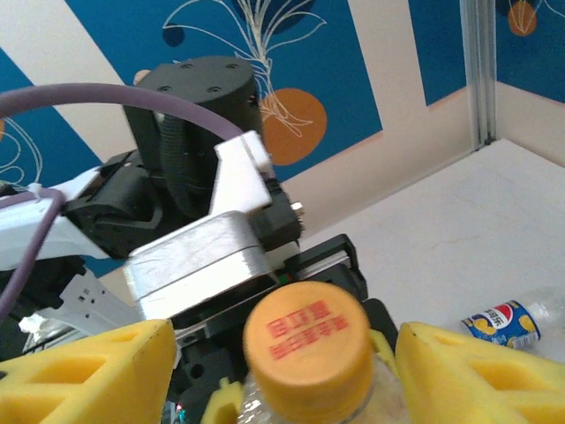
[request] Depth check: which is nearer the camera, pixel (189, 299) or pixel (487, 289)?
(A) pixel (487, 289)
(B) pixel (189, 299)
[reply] B
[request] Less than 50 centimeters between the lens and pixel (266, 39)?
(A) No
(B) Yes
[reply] A
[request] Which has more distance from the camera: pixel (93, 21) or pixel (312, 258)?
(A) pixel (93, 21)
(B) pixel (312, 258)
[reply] A
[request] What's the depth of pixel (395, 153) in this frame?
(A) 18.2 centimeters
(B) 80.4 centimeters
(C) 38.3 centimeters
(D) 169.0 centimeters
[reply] B
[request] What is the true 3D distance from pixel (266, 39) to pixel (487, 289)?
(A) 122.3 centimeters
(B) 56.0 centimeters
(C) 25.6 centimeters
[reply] B
